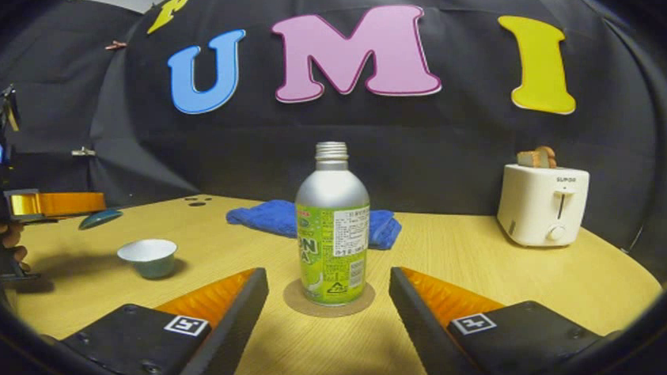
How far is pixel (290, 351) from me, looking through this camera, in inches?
6.8 inches
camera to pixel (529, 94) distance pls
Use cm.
38.2 centimetres
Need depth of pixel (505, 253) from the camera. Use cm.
33.7 centimetres
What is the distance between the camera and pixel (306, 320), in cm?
22.2 centimetres
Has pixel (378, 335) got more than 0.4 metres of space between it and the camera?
Nope
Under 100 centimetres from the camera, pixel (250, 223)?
Yep
